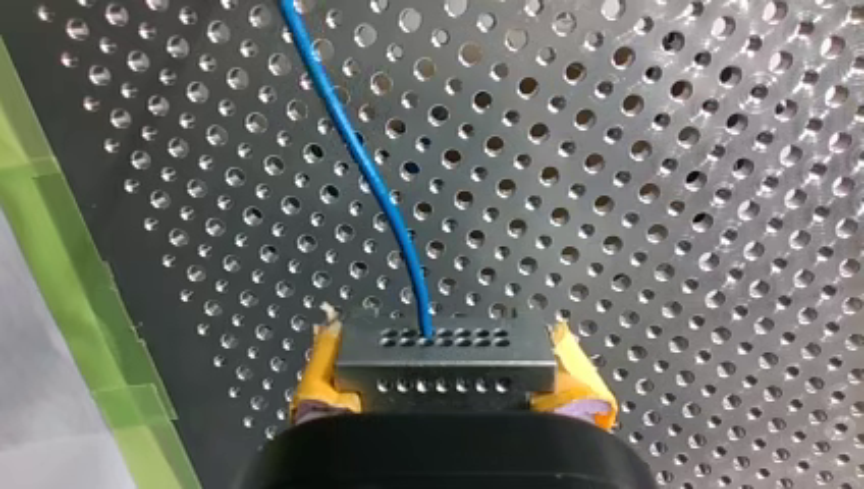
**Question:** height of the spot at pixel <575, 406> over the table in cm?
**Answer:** approx. 17.9 centimetres

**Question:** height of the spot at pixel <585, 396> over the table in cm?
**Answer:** approx. 17.8 centimetres

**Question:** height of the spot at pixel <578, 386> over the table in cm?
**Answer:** approx. 17.6 centimetres

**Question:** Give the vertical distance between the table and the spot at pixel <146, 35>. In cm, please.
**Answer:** approx. 0.0 centimetres

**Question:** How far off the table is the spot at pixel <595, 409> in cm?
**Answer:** approx. 17.8 centimetres

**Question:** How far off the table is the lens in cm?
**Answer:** approx. 27.3 centimetres

